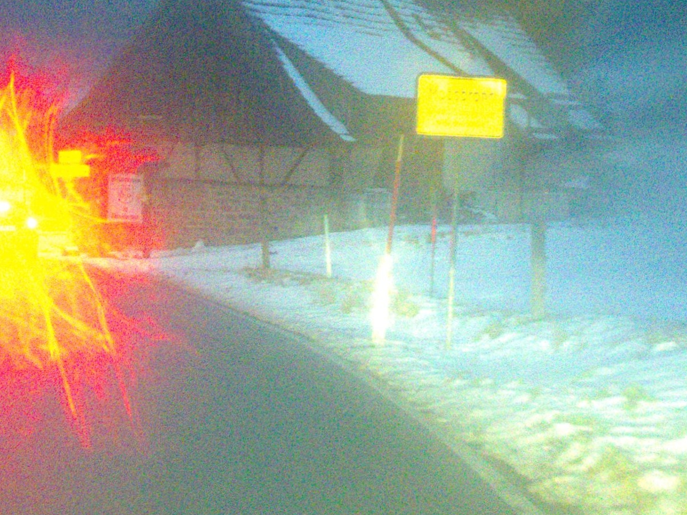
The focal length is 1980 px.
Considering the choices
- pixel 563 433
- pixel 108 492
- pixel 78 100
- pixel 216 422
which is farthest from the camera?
pixel 78 100

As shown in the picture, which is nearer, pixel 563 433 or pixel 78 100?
pixel 563 433

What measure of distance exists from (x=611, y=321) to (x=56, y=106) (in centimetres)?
3519

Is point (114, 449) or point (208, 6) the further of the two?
point (208, 6)

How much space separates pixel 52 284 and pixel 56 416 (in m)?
39.8

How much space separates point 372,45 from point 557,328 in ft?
11.8

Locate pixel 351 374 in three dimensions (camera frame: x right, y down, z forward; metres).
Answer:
(0.08, 1.04, 17.83)

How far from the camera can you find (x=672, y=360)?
51.2 ft

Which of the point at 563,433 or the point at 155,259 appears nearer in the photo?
the point at 563,433

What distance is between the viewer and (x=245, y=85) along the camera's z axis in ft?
185

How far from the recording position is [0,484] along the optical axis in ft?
37.0

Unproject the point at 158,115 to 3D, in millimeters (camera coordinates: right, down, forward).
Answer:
(-5394, -4103, 57752)

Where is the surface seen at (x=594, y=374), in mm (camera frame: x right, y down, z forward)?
(2081, 962, 16436)

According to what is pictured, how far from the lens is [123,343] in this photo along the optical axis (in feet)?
70.1

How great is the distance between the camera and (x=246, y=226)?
186 ft

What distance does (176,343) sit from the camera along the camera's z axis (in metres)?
21.2

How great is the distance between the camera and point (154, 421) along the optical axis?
1399 cm

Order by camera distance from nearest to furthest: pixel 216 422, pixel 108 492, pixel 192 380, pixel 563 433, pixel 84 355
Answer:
pixel 108 492 → pixel 563 433 → pixel 216 422 → pixel 192 380 → pixel 84 355

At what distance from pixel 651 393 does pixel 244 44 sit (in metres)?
44.4

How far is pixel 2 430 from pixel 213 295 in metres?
19.3

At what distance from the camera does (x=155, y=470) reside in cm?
1137

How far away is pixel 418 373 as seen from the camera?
57.7 ft

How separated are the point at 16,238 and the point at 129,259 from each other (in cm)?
982
